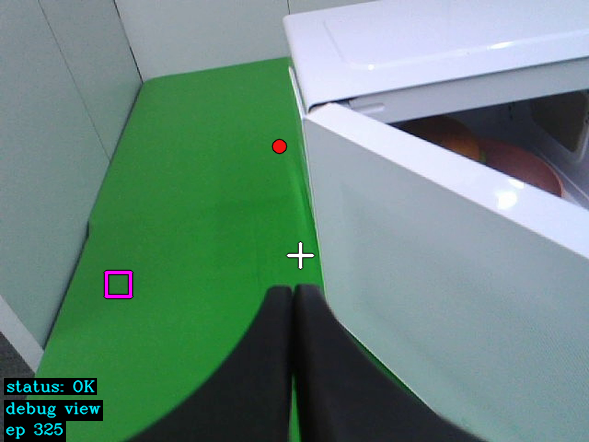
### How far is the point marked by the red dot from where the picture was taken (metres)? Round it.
About 0.72 metres

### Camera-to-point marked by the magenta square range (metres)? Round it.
About 0.53 metres

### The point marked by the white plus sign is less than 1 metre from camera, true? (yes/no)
Yes

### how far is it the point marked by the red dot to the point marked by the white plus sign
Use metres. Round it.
About 0.22 metres

